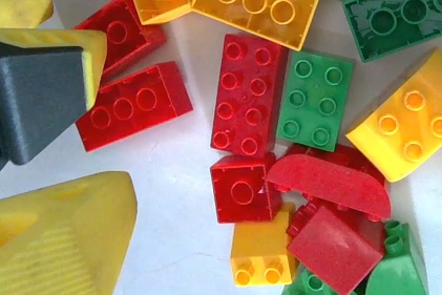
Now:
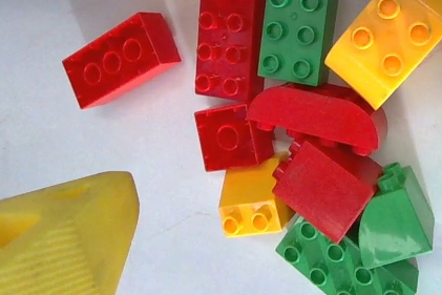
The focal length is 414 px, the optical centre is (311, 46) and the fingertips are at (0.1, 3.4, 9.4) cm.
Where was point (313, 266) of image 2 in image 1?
out of view
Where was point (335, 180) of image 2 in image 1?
[347, 242]
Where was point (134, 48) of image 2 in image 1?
[149, 97]
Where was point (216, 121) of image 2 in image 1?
[232, 176]
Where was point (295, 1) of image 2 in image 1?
[319, 73]
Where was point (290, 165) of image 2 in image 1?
[306, 226]
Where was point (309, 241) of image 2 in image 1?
[314, 292]
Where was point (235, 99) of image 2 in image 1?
[252, 157]
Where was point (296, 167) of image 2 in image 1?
[312, 228]
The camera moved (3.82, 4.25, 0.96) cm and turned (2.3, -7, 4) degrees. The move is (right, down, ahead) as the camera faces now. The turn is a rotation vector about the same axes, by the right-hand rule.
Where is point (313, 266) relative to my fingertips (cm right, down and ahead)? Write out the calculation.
Same point in image 1: out of view, so can't triangulate
Estimated depth ~ 19.7 cm
Right of the camera = (x - centre x) * depth / focal length = (313 - 311) * 19.7 / 414 = 0.1 cm
Down from the camera = (y - centre y) * depth / focal length = (266 - 46) * 19.7 / 414 = 10.5 cm
From the fingertips = (right, down, depth) - fingertips = (0.1, 10.5, 19.7) - (0.1, 3.4, 9.4) = (0.0, 7.1, 10.3) cm
Would closing now pinch that exact spot? no
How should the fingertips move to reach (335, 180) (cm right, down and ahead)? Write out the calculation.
Same point in image 1: (347, 242)
Lens distortion: small
Without the rotation = (347, 242) rotated by (-2.3, 7, -4) degrees = (415, 262)
Shift in y = 262 - 180 = 82 px
Pixels from centre = 262 - 46 = 216 px
Depth = (focal length * move down - pixels from centre * move ahead) / shift = (414 * 4.25 - 216 * 0.96) / 82 = (1759.5 - 207.36) / 82 = 1552.14 / 82 = 18.9 cm
Right of the camera = (x - centre x) * depth / focal length = (335 - 311) * 18.9 / 414 = 1.1 cm
Down from the camera = (y - centre y) * depth / focal length = (180 - 46) * 18.9 / 414 = 6.1 cm
From the fingertips = (right, down, depth) - fingertips = (1.1, 6.1, 18.9) - (0.1, 3.4, 9.4) = (1.0, 2.7, 9.5) cm
Would closing now pinch that exact spot? no
